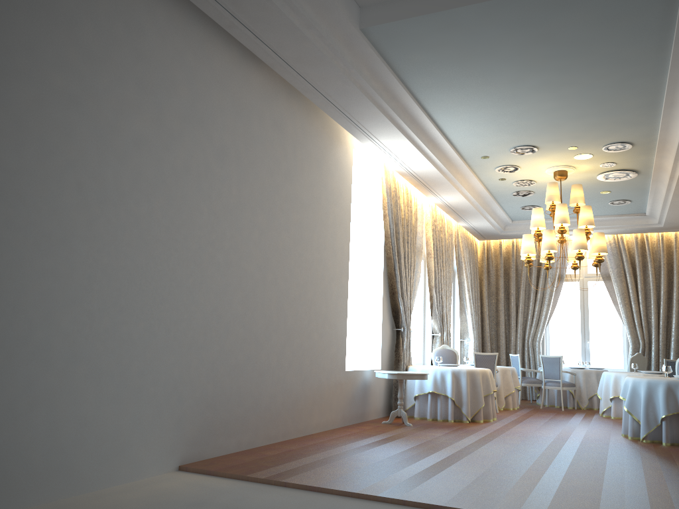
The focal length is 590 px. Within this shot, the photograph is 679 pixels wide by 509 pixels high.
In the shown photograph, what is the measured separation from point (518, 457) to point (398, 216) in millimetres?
4857

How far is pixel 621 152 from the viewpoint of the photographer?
9.32m

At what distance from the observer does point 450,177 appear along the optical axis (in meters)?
10.3

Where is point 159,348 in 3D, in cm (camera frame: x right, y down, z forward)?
(-153, 80, 501)

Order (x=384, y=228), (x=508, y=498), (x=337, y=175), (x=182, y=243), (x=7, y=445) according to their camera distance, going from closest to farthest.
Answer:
(x=7, y=445)
(x=508, y=498)
(x=182, y=243)
(x=337, y=175)
(x=384, y=228)

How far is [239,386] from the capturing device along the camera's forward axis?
603 cm

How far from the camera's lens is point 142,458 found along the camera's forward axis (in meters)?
4.78

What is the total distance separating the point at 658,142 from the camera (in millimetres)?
8707

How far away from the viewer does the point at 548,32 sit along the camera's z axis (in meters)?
5.97

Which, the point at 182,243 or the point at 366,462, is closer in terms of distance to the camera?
the point at 182,243

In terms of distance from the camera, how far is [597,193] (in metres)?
11.7

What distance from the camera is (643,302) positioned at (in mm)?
13718

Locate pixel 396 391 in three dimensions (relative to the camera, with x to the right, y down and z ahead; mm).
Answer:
(945, 2256, 9688)

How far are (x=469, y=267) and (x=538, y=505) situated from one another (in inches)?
411

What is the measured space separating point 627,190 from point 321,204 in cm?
686

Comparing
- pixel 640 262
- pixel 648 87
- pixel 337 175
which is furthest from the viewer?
pixel 640 262

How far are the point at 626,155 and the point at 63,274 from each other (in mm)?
8625

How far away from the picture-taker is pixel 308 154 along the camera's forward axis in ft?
24.8

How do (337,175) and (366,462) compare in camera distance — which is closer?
(366,462)

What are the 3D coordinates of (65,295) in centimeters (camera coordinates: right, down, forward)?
(-194, 29, 418)

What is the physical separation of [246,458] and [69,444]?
6.14ft

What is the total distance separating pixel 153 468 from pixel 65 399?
1138 millimetres

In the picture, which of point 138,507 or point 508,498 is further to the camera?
point 508,498
